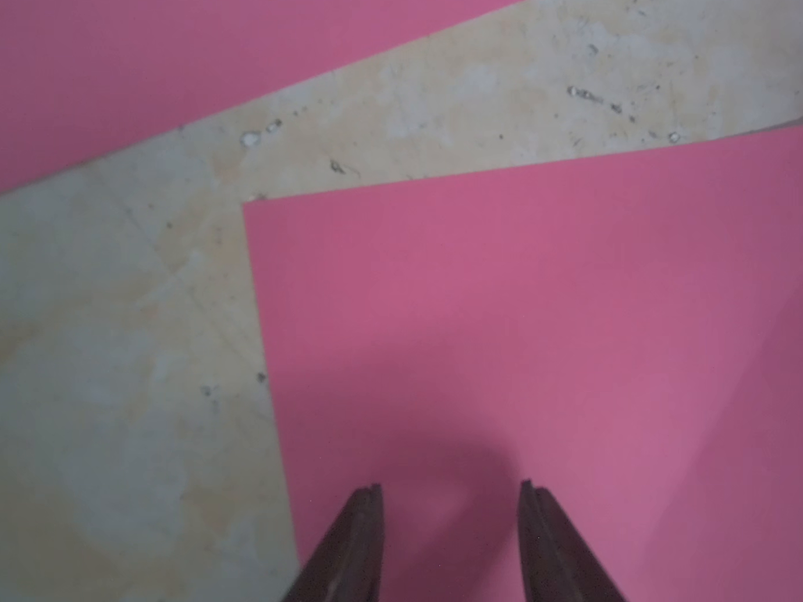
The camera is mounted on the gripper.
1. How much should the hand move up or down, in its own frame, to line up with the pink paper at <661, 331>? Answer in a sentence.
Moving 1.0 in up aligns it.
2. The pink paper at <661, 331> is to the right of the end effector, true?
yes
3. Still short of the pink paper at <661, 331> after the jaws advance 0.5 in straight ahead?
yes
